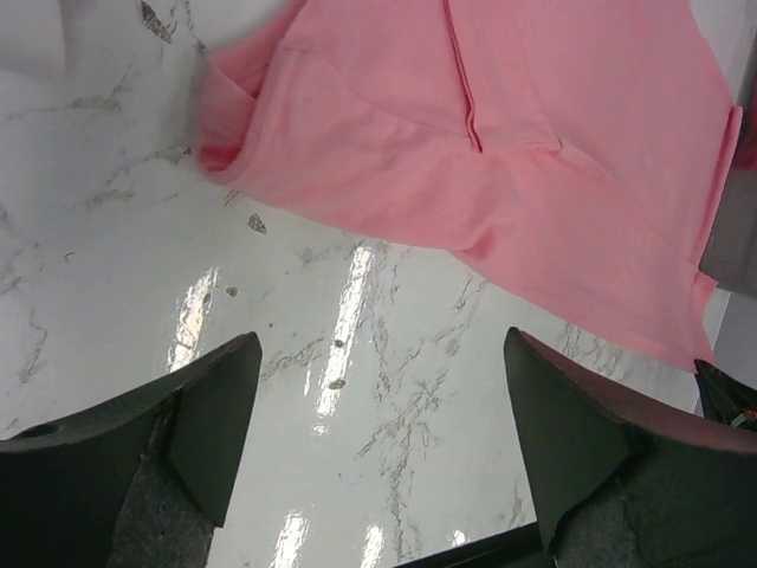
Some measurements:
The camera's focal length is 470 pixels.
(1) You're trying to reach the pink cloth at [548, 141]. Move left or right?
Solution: right
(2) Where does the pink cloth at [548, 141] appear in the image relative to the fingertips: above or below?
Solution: above
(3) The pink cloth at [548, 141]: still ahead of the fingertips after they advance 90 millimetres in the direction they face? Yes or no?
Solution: yes
